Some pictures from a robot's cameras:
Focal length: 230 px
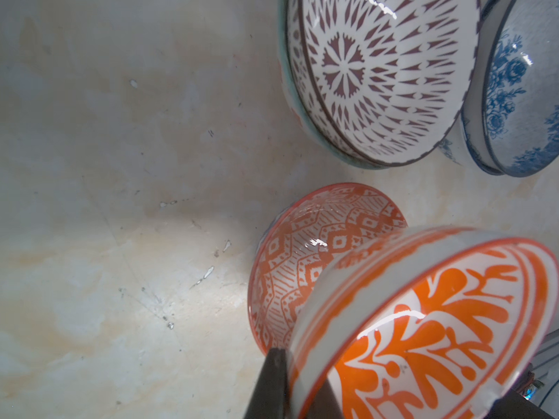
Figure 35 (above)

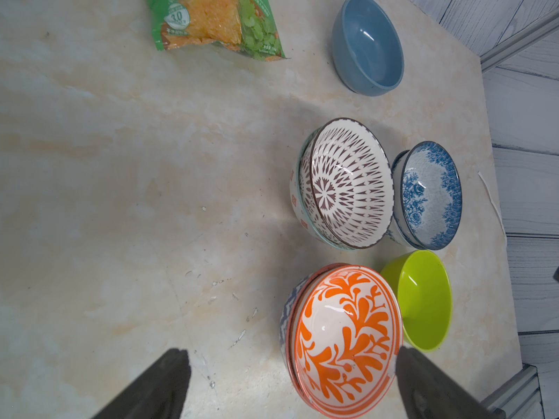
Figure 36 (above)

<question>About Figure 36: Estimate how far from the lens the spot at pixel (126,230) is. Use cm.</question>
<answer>18.2 centimetres or so.</answer>
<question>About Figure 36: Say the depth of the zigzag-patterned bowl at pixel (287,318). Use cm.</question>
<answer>18.5 centimetres from the camera.</answer>
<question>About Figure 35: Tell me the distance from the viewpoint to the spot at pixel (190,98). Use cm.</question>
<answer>Roughly 14.3 centimetres from the viewpoint.</answer>
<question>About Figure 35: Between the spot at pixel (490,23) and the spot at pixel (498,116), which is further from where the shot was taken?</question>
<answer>It would be the spot at pixel (498,116).</answer>
